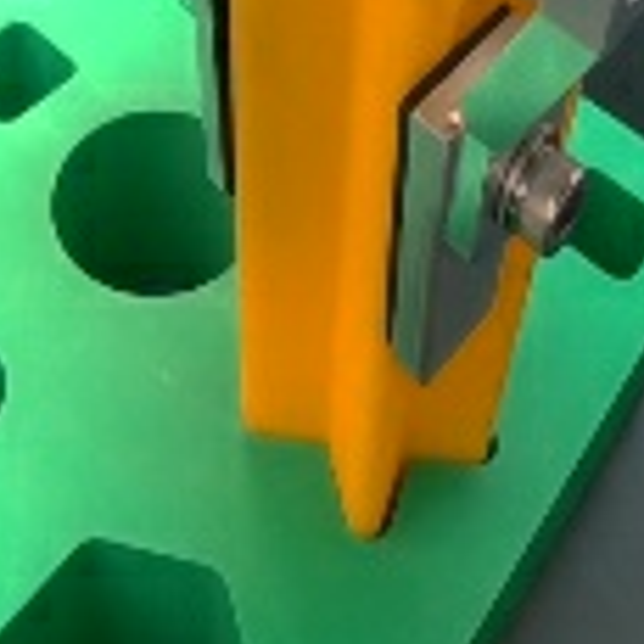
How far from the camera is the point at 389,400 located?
0.524 ft

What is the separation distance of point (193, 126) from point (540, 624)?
0.135 metres

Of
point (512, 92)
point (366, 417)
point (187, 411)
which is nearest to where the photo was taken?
point (512, 92)

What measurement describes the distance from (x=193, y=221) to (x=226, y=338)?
2.60 inches

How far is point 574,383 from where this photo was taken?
0.199 meters

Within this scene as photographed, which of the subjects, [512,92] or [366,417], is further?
[366,417]

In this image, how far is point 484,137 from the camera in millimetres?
110

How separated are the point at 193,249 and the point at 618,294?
12.1 centimetres

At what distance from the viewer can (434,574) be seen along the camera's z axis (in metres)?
0.170

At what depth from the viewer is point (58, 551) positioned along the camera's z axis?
16.6 cm

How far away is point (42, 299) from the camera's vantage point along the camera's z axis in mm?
199

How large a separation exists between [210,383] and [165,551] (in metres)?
0.033

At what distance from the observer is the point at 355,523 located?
0.173 m

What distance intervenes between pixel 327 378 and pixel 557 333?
0.065 m

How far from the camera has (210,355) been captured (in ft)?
0.637

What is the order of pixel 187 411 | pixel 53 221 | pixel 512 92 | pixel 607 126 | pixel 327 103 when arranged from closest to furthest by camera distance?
pixel 512 92 < pixel 327 103 < pixel 187 411 < pixel 53 221 < pixel 607 126

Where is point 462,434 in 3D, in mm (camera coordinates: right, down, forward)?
(29, 17, 179)

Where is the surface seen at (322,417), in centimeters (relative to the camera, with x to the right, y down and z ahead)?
(0.0, 1.5, 17.8)

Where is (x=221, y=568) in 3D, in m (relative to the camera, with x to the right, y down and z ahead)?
(-0.020, 0.036, 0.167)

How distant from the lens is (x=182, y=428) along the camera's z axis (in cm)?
18.4

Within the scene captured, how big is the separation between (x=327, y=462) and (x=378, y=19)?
0.262 feet

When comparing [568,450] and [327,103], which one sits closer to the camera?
[327,103]

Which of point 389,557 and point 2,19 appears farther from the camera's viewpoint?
point 2,19
